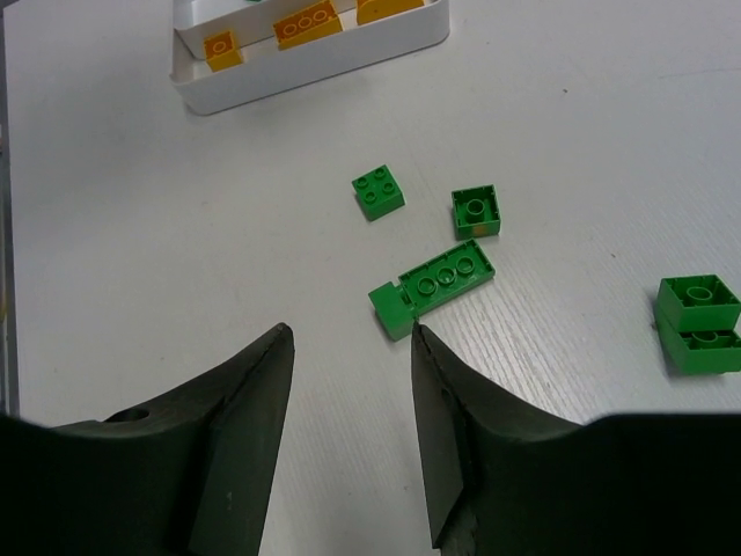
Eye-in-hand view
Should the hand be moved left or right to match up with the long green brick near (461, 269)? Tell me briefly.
Should be right.
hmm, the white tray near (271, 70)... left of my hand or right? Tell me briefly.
That's left.
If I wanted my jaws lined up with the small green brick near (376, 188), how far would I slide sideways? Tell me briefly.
Maybe 1.0 cm right.
